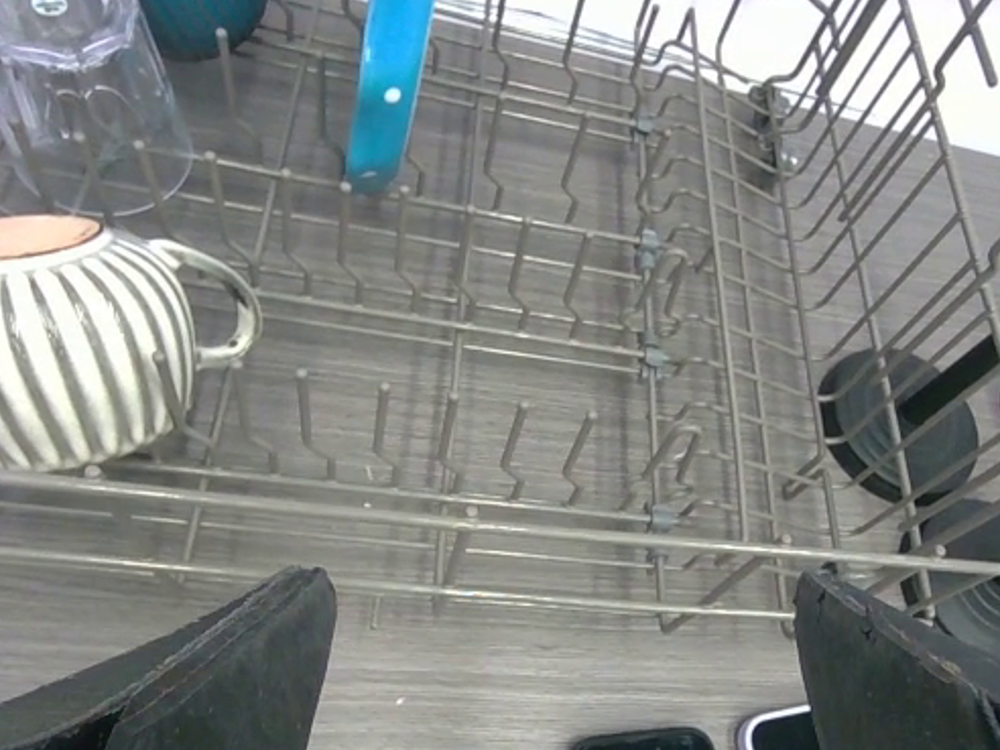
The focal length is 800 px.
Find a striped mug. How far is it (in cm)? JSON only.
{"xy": [61, 346], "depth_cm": 26.9}
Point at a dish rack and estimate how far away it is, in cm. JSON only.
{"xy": [531, 381], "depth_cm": 46.2}
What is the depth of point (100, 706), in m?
0.081
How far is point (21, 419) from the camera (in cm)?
27.4
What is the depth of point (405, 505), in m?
0.412
